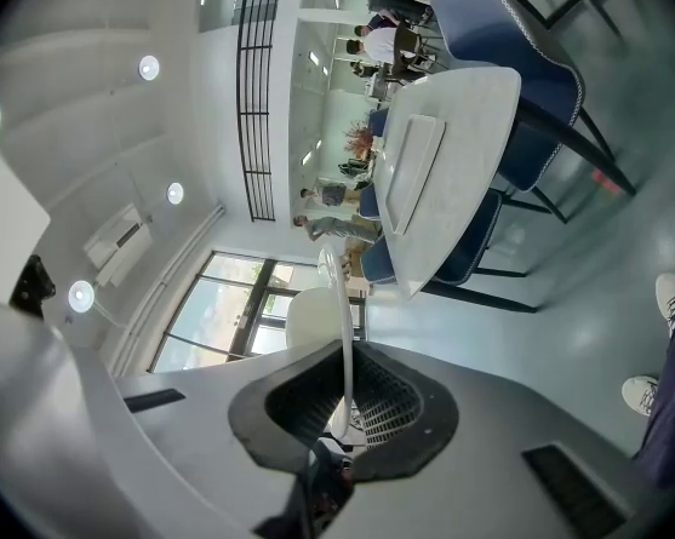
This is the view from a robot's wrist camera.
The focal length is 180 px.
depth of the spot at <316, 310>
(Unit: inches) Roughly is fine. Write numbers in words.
five inches
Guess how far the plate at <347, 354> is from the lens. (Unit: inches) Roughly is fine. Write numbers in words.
four inches
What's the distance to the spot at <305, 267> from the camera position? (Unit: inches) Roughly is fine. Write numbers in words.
one hundred ninety-three inches
